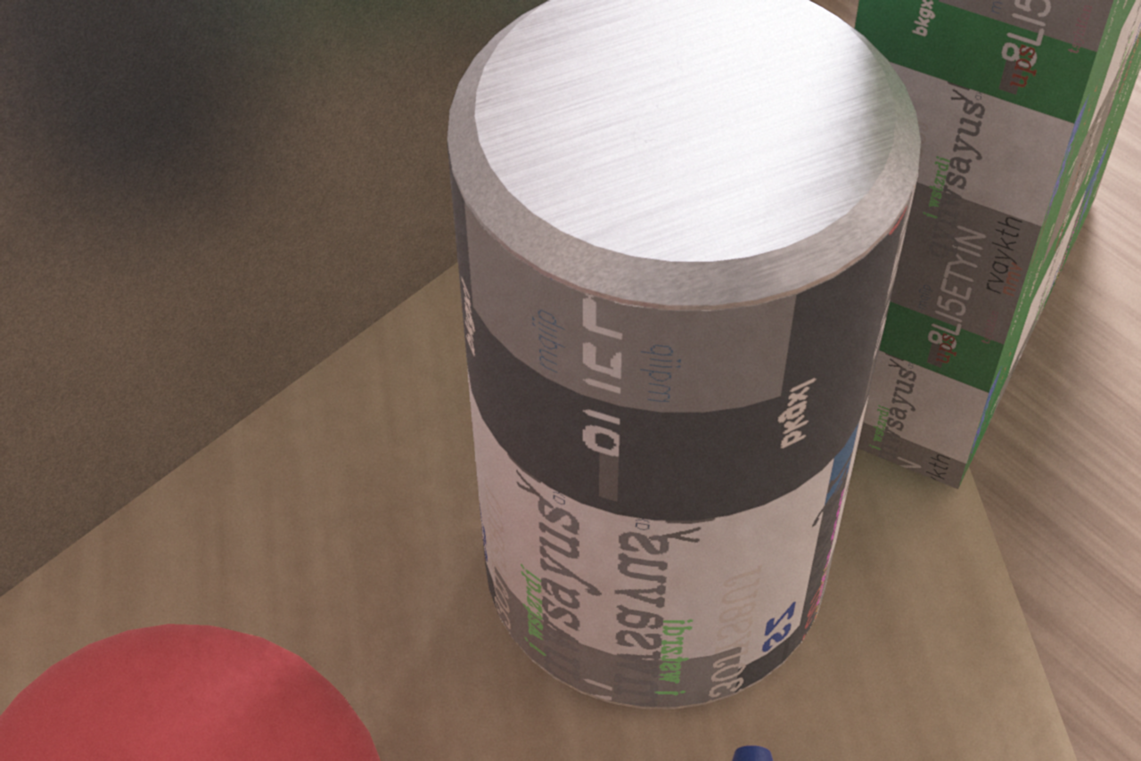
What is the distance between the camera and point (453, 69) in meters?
0.334

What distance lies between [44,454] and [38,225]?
53mm

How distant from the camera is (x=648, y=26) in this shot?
24.1 centimetres

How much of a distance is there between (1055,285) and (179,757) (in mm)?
226

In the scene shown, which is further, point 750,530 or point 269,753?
point 750,530

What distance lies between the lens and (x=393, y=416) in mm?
350

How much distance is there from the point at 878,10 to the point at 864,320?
5.5cm

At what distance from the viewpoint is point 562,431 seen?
0.244 meters

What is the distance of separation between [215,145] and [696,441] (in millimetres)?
111

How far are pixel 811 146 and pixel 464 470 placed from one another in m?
0.137

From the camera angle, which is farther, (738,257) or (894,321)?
(894,321)

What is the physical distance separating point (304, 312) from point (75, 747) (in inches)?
5.08

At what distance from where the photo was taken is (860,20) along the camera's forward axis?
10.36 inches

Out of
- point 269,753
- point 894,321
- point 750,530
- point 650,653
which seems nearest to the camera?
point 269,753

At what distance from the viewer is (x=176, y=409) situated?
33.1cm

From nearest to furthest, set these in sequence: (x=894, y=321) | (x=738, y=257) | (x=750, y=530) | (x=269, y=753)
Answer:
1. (x=738, y=257)
2. (x=269, y=753)
3. (x=750, y=530)
4. (x=894, y=321)

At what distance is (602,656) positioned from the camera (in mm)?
292

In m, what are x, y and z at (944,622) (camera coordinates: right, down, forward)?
(0.071, 0.046, 0.320)

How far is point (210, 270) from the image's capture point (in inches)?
12.39

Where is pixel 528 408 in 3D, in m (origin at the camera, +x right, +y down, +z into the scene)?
(-0.006, 0.004, 0.246)

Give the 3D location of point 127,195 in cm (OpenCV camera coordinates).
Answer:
(-7.6, -3.2, 28.7)

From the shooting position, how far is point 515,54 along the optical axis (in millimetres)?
238

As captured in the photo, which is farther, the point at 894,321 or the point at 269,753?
the point at 894,321
